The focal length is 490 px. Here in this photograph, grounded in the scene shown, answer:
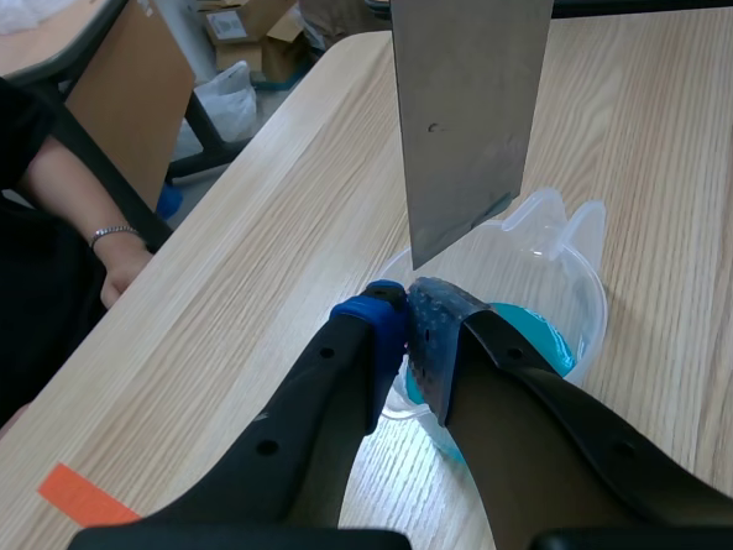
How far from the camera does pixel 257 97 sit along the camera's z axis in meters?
2.030

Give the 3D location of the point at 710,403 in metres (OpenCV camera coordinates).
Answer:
(0.160, 0.060, 0.223)

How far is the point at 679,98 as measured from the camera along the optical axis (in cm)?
35.8

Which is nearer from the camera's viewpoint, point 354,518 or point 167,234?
point 354,518

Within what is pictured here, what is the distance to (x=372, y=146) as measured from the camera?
0.427 metres

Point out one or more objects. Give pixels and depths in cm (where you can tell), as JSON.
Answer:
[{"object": "sheet", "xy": [469, 97], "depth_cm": 10.9}, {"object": "beaker", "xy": [561, 261]}]

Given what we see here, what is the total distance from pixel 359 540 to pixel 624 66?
0.459m

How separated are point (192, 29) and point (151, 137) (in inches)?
35.75

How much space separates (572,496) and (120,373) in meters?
0.343

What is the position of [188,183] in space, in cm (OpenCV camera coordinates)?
(-66.6, -34.2, 182.0)

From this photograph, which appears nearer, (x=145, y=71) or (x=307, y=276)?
(x=307, y=276)

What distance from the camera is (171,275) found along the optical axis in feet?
1.294

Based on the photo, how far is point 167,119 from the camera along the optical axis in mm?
1315

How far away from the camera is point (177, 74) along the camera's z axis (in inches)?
55.20

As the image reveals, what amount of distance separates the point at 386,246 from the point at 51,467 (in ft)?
0.862

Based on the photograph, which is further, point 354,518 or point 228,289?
point 228,289

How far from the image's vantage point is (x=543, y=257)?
0.214 meters

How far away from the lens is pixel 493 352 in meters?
0.090
